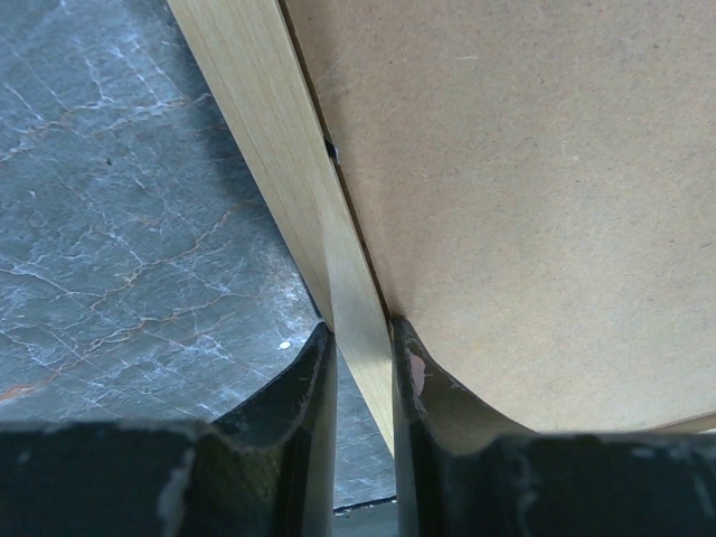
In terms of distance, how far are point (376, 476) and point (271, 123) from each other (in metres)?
0.206

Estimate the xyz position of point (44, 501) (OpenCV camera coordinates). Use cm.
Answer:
(-2.0, 1.5, 3.1)

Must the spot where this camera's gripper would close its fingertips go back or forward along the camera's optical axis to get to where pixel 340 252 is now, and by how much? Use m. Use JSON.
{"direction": "back", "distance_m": 0.026}

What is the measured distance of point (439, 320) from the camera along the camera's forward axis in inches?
6.06

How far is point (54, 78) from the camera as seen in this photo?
0.300ft

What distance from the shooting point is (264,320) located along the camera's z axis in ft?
0.488

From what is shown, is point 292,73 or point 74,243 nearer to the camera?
point 292,73

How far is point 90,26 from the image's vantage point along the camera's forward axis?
8.6cm

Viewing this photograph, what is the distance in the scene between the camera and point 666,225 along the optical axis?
5.40 inches

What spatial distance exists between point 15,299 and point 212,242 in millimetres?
55

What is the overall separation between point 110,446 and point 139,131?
0.275ft

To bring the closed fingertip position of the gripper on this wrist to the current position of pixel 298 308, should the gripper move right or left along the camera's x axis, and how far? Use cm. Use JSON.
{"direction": "left", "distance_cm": 2.0}

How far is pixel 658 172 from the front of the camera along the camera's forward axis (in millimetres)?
122

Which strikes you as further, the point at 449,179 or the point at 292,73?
the point at 449,179

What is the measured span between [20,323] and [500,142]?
136 millimetres

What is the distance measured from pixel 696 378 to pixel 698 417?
0.054 meters

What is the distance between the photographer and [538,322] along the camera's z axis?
162 millimetres

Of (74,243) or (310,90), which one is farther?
(74,243)

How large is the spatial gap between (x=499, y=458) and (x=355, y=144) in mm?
85

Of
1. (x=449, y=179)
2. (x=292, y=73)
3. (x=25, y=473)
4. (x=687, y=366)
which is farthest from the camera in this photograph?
(x=687, y=366)

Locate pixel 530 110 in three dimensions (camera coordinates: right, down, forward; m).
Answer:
(0.038, -0.035, 0.105)

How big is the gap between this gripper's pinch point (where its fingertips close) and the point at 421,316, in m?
0.018

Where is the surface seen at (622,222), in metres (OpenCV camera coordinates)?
(0.075, -0.013, 0.134)

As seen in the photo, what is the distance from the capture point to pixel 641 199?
0.128 metres

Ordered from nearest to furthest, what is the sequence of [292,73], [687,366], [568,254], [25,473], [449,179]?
[25,473] → [292,73] → [449,179] → [568,254] → [687,366]

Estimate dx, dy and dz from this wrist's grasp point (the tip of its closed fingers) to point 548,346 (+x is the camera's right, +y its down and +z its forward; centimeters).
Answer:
(6.7, 0.9, 2.5)

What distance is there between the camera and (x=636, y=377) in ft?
0.678
